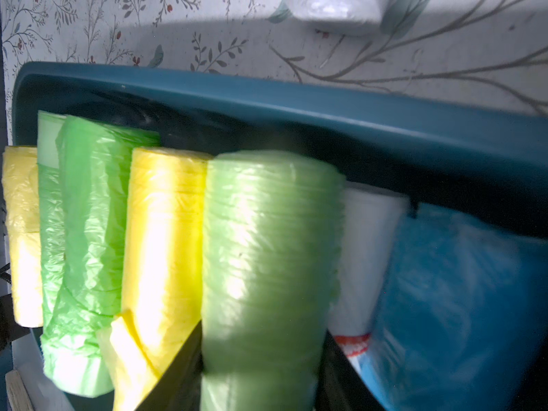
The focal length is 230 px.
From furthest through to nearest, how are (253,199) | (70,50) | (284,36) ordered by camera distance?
(70,50)
(284,36)
(253,199)

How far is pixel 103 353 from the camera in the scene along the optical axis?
98mm

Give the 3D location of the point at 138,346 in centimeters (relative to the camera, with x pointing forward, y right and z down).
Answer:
(9.1, -5.4, 5.3)

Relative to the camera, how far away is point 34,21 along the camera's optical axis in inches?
12.02

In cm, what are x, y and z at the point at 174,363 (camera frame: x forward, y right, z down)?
(6.9, -3.0, 4.5)

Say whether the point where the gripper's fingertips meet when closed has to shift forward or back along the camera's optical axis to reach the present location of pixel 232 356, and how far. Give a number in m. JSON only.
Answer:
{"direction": "back", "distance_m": 0.028}

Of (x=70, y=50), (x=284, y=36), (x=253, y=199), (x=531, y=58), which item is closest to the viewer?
(x=253, y=199)

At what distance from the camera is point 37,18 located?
301 mm

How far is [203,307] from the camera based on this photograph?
0.077 meters

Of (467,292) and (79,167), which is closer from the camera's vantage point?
(467,292)

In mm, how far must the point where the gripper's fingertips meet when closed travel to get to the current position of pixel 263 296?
40

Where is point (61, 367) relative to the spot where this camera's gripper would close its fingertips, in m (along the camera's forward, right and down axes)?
(0.031, -0.117, 0.037)

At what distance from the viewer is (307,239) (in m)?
0.066

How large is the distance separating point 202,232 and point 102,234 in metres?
0.062

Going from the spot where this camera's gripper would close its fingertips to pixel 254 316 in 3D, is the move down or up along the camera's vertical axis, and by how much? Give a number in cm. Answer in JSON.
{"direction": "up", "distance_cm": 2.0}

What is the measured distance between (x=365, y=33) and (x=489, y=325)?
0.395ft

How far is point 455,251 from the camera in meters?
0.071

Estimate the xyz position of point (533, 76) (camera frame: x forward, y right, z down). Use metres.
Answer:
(0.093, 0.100, -0.047)

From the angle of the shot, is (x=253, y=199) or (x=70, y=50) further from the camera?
(x=70, y=50)

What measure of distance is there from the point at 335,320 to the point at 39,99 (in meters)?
0.253

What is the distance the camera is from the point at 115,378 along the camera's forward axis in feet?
0.318

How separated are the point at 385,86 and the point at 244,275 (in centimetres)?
11.0

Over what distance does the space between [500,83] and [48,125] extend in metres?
0.228

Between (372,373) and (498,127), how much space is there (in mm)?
90

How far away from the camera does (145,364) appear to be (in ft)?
0.296

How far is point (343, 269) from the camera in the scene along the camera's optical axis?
0.095m

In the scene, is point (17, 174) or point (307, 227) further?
point (17, 174)
